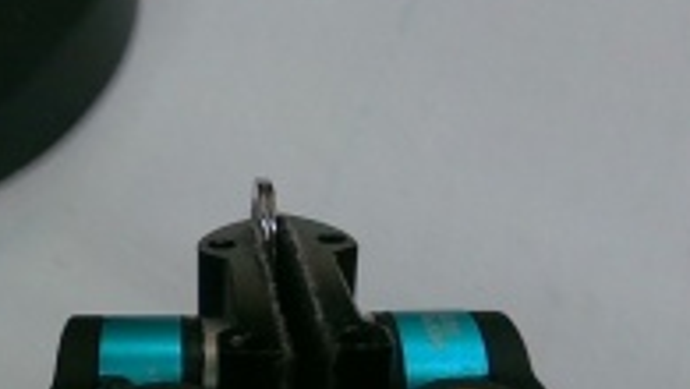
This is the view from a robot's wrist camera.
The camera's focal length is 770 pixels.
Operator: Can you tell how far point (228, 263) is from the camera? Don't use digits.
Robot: ten centimetres
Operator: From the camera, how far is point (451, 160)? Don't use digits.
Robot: twenty-two centimetres
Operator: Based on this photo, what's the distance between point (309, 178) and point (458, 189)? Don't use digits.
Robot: four centimetres
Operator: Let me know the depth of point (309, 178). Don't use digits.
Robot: twenty-one centimetres
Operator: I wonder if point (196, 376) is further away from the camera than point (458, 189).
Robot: no
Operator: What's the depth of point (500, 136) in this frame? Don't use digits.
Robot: twenty-three centimetres
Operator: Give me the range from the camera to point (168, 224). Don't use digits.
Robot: twenty centimetres
